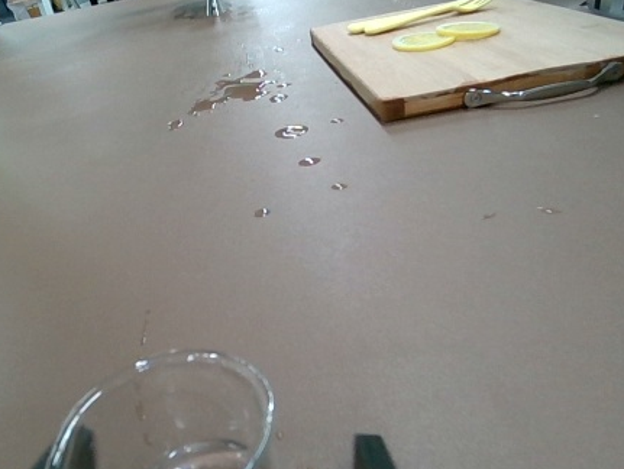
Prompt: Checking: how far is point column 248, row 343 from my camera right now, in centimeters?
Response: Around 22.5 cm.

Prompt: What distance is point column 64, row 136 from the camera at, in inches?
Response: 20.2 in, roughly.

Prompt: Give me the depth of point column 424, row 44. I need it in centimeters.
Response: It's 52.4 cm away.

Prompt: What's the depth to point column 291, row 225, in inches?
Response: About 12.0 in from the camera.

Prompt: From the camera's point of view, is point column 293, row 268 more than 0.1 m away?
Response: Yep.

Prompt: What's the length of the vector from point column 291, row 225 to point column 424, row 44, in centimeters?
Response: 29.8 cm or so.

